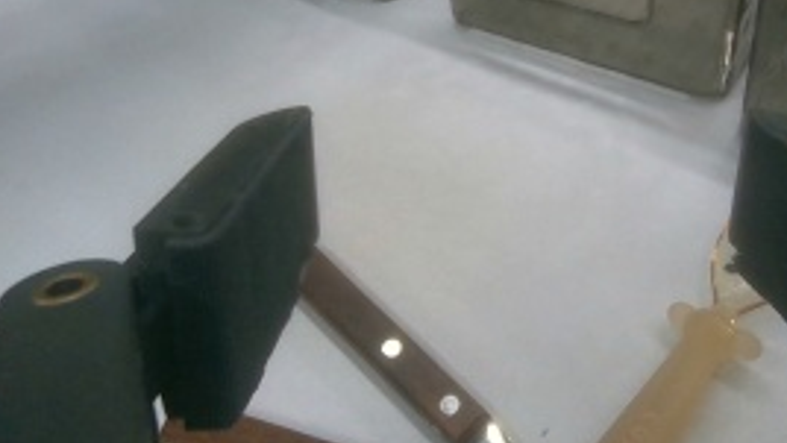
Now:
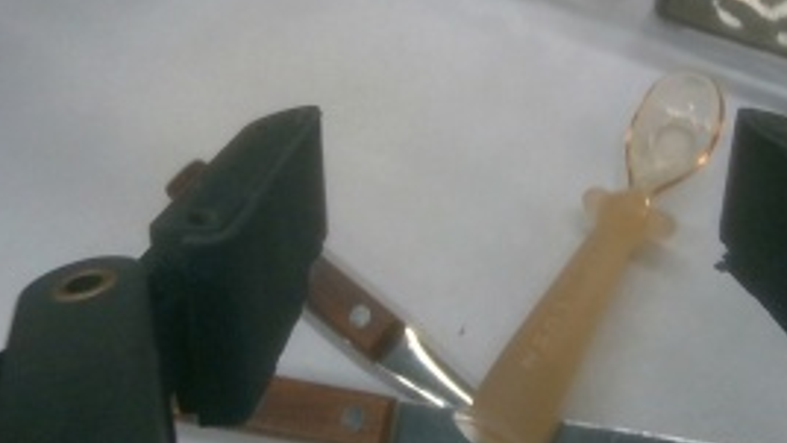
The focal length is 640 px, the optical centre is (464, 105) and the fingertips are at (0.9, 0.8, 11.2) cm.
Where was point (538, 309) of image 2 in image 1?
[624, 417]
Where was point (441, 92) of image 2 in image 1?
[532, 196]
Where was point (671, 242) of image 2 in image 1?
[755, 364]
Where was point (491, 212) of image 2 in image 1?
[577, 317]
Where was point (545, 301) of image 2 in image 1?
[631, 410]
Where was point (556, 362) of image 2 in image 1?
out of view
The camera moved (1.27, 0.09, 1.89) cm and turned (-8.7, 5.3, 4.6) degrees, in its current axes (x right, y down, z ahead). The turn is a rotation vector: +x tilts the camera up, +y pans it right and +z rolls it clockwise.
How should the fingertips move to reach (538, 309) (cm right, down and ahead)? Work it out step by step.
In image 1: (624, 417)
Lens distortion: small
Corrected for the turn = (624, 417) rotated by (8.7, -5.3, -4.6) degrees = (574, 289)
Parallax in x = 574 - 538 = 36 px
Pixels from centre = 574 - 464 = 110 px
Depth = (focal length * move right - pixels from centre * move ahead) / parallax = (640 * 1.27 - 110 * 1.89) / 36 = (812.8 - 207.9) / 36 = 604.9 / 36 = 16.8 cm
Right of the camera = (x - centre x) * depth / focal length = (538 - 464) * 16.8 / 640 = 1.9 cm
Down from the camera = (y - centre y) * depth / focal length = (309 - 105) * 16.8 / 640 = 5.4 cm
Offset = (right, down, depth) - fingertips = (1.9, 5.4, 16.8) - (0.9, 0.8, 11.2) = (1.0, 4.6, 5.6) cm
Between the fingers? no
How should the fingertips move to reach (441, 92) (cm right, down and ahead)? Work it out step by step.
In image 1: (532, 196)
Lens distortion: small
Corrected for the turn = (532, 196) rotated by (8.7, -5.3, -4.6) degrees = (475, 95)
Parallax in x = 475 - 441 = 34 px
Pixels from centre = 475 - 464 = 11 px
Depth = (focal length * move right - pixels from centre * move ahead) / parallax = (640 * 1.27 - 11 * 1.89) / 34 = (812.8 - 20.79) / 34 = 792.01 / 34 = 23.3 cm
Right of the camera = (x - centre x) * depth / focal length = (441 - 464) * 23.3 / 640 = -0.8 cm
Down from the camera = (y - centre y) * depth / focal length = (92 - 105) * 23.3 / 640 = -0.5 cm
Offset = (right, down, depth) - fingertips = (-0.8, -0.5, 23.3) - (0.9, 0.8, 11.2) = (-1.7, -1.3, 12.1) cm
Between the fingers? no
